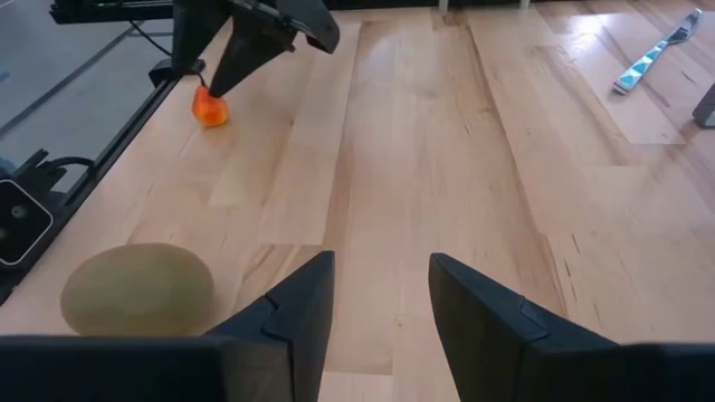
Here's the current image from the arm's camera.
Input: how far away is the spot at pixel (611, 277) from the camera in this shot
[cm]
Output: 20.6 centimeters.
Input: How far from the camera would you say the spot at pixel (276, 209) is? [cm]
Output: 26.2 centimeters.
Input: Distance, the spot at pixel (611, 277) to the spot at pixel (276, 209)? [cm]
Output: Best guess: 21.5 centimeters.
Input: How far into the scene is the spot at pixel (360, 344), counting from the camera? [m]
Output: Approximately 0.192 meters.
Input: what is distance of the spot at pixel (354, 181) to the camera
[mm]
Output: Estimated at 275 millimeters.
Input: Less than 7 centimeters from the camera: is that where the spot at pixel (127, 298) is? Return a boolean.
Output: False
